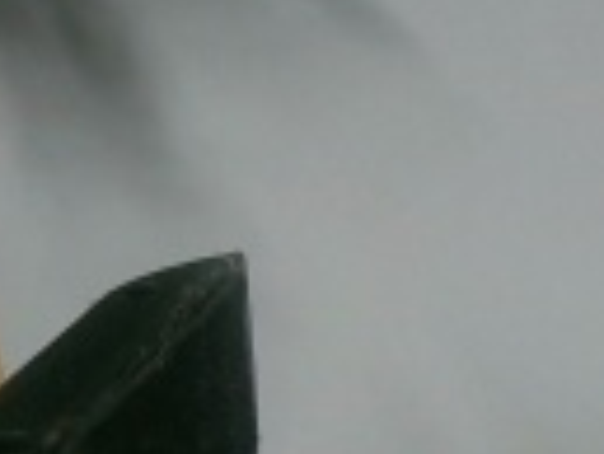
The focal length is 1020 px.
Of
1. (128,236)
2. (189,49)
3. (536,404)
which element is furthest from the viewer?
(189,49)

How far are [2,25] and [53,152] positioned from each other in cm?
8.0

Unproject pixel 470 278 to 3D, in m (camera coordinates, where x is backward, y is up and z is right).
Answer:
(-0.271, -0.014, 0.045)

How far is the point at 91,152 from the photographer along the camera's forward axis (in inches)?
13.17

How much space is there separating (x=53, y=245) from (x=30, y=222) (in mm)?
14

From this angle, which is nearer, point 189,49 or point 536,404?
point 536,404

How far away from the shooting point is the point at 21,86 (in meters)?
0.364

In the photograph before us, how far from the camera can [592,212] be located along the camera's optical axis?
28.2 centimetres

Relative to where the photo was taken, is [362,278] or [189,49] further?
[189,49]

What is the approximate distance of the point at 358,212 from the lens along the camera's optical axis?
0.975 feet

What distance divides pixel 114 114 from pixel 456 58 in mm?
111

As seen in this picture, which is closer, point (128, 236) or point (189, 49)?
point (128, 236)

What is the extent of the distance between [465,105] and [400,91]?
0.023m

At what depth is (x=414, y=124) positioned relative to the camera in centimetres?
32.3

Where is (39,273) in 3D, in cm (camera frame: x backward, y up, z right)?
(-29.8, -1.3, -6.8)

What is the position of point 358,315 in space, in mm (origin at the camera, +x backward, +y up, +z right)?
(-268, -23, 15)

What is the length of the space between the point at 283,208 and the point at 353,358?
6.1cm

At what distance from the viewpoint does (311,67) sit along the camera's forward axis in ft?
1.153

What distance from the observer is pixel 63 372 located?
0.077 m

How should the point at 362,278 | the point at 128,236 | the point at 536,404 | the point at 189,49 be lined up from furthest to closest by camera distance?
the point at 189,49, the point at 128,236, the point at 362,278, the point at 536,404

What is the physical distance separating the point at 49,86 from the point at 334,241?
12.5cm

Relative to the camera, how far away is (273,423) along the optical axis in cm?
24.7

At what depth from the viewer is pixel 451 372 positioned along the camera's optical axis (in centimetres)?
24.9
